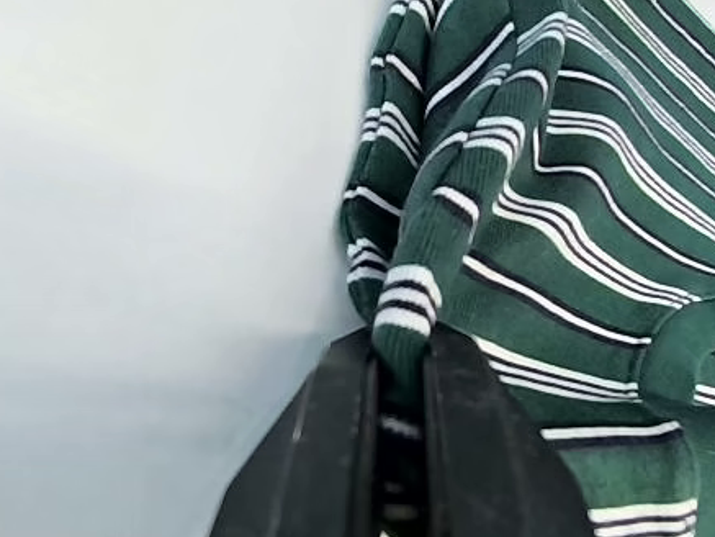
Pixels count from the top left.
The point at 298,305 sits 10.3 cm from the camera.
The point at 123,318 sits 9.2 cm from the camera.
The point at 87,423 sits 8.6 cm from the camera.
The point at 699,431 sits 11.0 cm from the camera.
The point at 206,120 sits 10.7 cm from the camera.
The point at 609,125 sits 15.0 cm from the camera.
